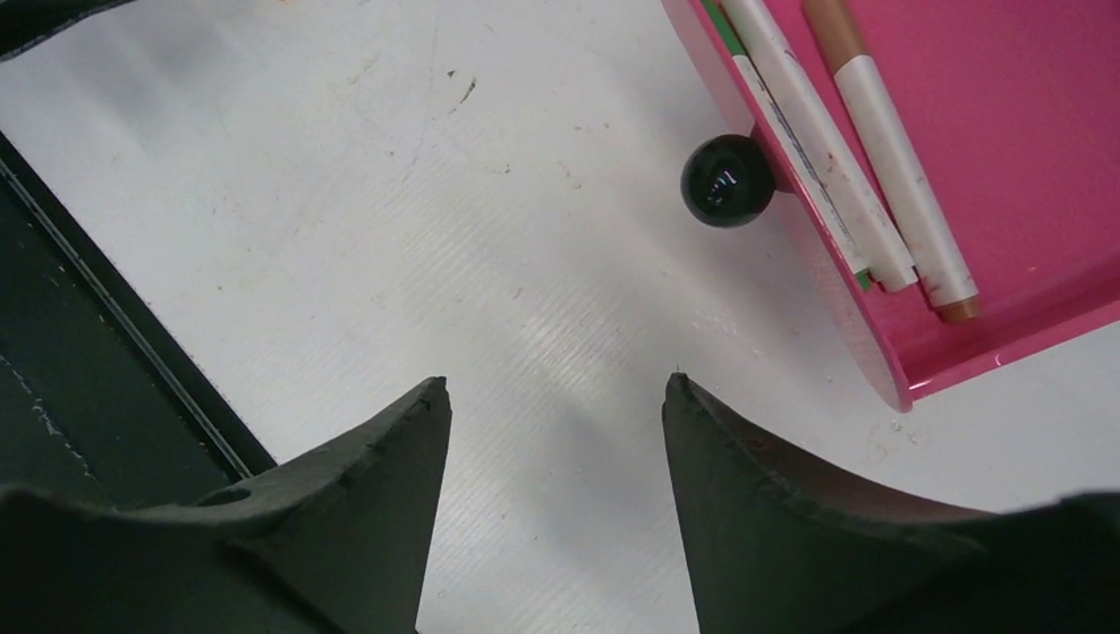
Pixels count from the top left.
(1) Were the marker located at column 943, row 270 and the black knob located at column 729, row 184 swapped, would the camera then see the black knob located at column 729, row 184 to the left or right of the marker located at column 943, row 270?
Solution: right
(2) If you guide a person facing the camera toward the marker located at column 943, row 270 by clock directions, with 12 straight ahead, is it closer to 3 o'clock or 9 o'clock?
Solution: 9 o'clock
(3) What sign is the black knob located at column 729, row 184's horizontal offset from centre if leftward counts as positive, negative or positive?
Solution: negative
